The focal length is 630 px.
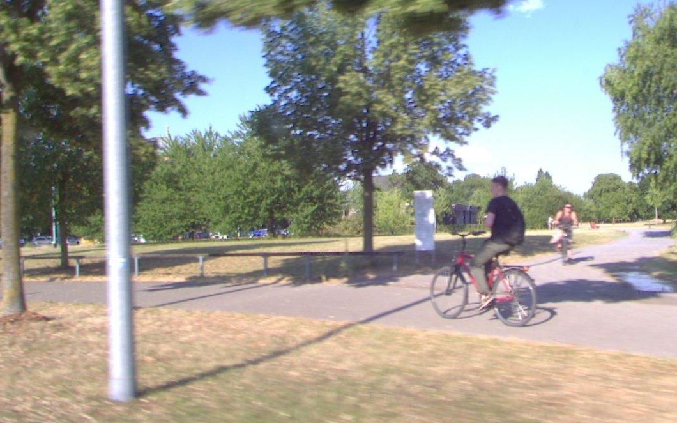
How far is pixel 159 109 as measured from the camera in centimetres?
944

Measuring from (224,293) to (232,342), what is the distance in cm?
531

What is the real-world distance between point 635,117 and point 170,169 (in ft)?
124

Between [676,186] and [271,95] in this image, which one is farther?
[676,186]

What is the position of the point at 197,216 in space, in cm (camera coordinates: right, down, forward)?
(-1264, 52, 5894)

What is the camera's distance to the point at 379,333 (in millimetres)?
7857

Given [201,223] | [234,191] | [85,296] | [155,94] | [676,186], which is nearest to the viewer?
[155,94]

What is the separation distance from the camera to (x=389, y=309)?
9.98 m

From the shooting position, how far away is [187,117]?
9.53 metres

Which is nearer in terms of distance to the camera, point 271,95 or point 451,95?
point 451,95

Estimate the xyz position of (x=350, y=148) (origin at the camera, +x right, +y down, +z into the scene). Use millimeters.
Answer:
(365, -1655, 17376)

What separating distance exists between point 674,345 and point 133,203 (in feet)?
18.0

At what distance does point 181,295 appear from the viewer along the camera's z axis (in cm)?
1350

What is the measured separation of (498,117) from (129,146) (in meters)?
12.6

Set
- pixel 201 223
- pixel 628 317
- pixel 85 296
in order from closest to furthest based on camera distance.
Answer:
pixel 628 317, pixel 85 296, pixel 201 223

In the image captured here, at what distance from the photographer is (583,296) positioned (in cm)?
994

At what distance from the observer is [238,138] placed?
50.0 meters

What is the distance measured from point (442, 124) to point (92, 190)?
44.8 ft

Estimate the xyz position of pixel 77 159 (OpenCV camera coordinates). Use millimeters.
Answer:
(-8112, -1564, 20963)

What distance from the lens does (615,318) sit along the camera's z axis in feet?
26.2

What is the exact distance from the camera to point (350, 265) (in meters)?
16.5

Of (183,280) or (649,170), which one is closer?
(183,280)

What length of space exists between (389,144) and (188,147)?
140 ft
